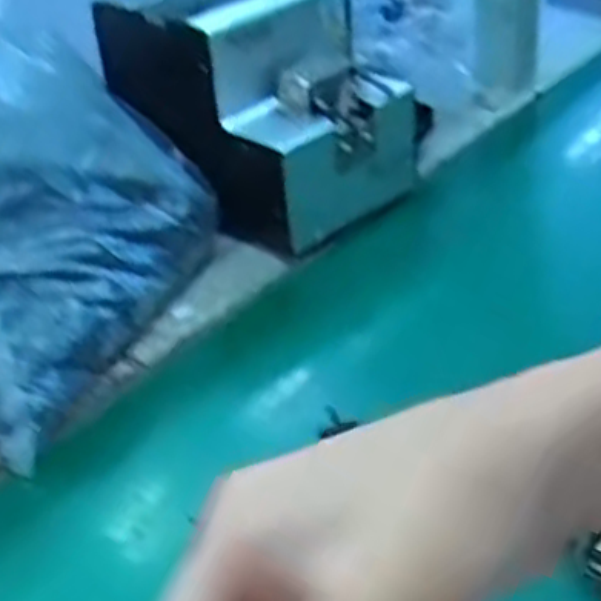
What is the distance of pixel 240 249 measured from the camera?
2.167ft

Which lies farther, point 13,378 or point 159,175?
point 159,175

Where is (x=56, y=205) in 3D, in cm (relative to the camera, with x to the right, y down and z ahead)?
(-13.5, -5.2, 54.3)

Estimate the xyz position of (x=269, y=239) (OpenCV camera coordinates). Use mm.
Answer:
(-20, -39, 636)

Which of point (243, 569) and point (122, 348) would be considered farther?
point (122, 348)

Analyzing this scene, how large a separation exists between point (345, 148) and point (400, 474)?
15.87 inches

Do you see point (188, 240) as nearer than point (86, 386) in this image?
No

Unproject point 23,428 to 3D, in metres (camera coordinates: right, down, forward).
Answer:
(-0.137, 0.063, 0.494)

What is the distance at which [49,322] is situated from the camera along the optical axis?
1.704 ft

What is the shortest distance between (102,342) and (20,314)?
51 millimetres

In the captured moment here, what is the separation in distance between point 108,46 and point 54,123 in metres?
0.144

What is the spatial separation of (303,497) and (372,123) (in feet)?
1.365

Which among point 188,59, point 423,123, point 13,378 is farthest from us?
point 423,123

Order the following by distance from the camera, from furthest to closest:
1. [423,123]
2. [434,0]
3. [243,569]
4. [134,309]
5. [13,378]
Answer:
[434,0] → [423,123] → [134,309] → [13,378] → [243,569]

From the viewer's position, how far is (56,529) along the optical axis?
0.566 metres

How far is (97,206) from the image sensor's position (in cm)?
56.0

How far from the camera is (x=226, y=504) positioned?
0.273m

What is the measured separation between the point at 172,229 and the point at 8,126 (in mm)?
112

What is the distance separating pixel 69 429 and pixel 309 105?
24.7 centimetres

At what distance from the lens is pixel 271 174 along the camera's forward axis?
60.9 cm

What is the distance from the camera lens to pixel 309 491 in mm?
262

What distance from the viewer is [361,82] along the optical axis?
2.097ft

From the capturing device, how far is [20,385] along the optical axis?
0.494m
